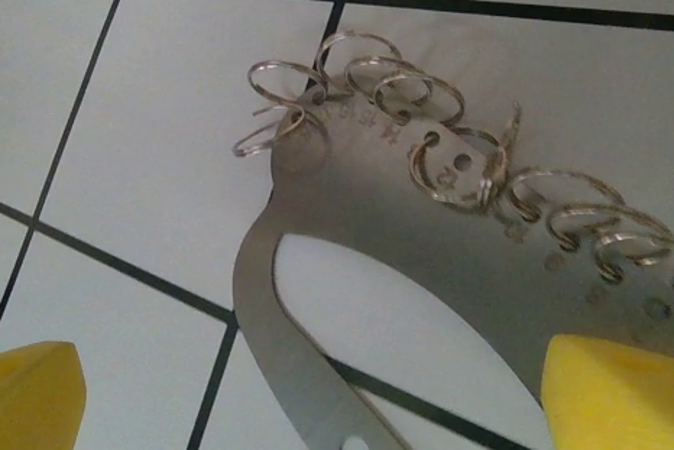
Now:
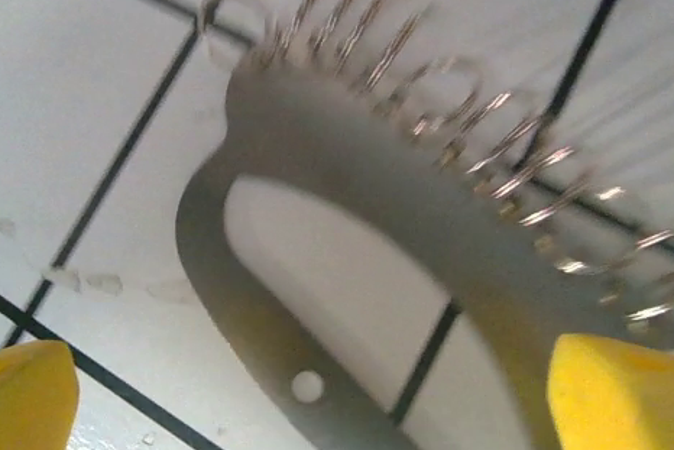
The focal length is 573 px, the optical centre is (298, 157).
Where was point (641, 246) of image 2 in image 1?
out of view
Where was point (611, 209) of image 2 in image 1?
out of view
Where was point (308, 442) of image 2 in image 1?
out of view
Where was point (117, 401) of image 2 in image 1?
out of view
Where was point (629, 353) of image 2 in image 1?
on the gripper
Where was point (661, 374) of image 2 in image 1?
on the gripper
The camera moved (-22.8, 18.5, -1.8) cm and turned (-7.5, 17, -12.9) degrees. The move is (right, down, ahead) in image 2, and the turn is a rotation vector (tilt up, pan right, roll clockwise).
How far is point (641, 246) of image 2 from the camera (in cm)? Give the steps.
Match in image 1: out of view, so can't triangulate
Depth by eye ≈ 14.0 cm
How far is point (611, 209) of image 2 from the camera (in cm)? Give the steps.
Match in image 1: out of view, so can't triangulate
Depth by eye ≈ 14.3 cm
